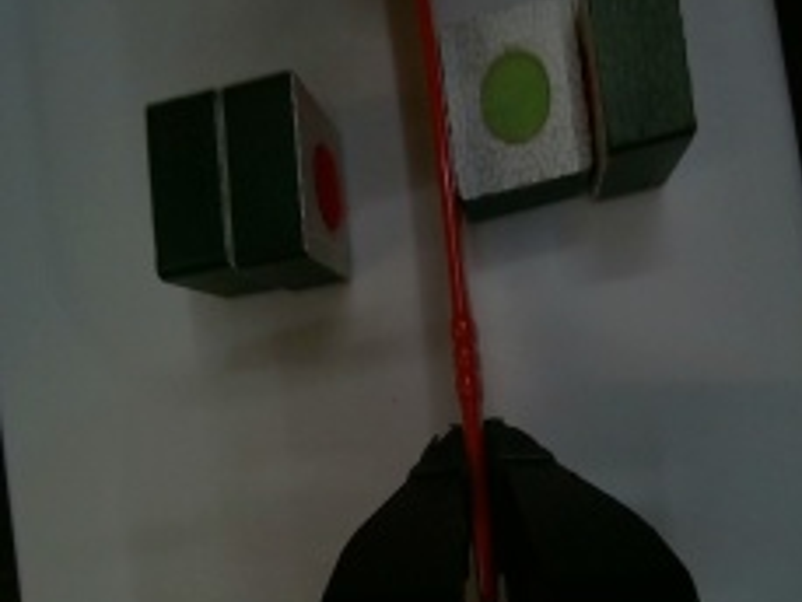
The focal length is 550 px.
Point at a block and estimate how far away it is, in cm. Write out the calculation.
Pixel: (516, 92)
Endpoints: (451, 116), (583, 100)
Size in pixels = √((583 − 451)² + (116 − 100)²) = 133 px
Real size ≈ 3.1 cm
Distance from the camera = focal length × real size ÷ size in pixels = 550 × 3.1 ÷ 133 = 12.8 cm
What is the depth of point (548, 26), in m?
0.130
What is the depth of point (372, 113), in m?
0.167
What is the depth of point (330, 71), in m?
0.170
